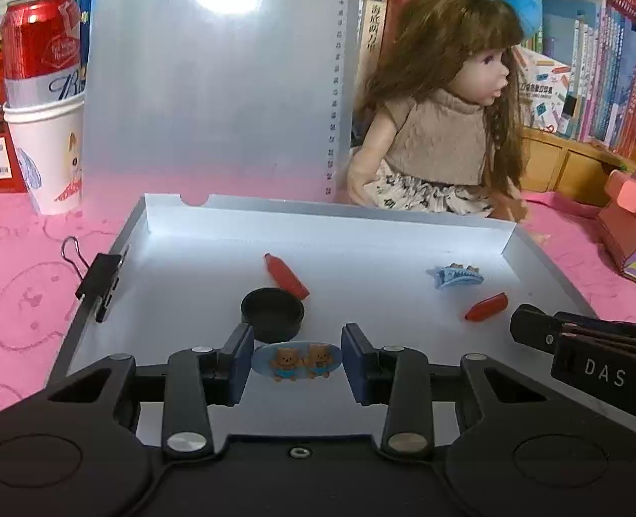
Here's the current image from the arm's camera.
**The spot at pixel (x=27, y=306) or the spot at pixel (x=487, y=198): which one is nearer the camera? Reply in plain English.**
I'd say the spot at pixel (x=27, y=306).

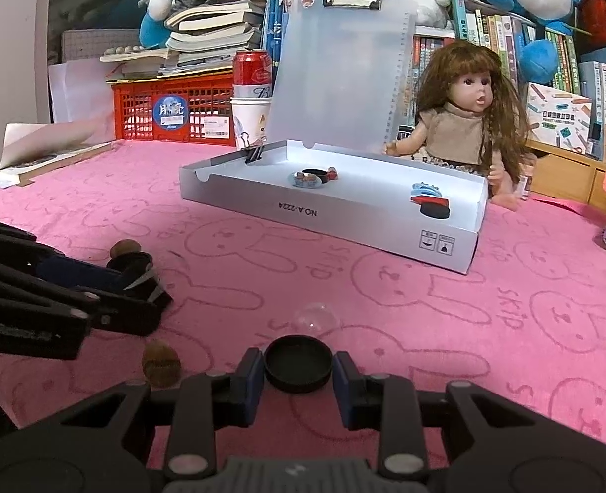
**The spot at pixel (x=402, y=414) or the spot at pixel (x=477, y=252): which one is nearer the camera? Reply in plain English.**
I'd say the spot at pixel (x=402, y=414).

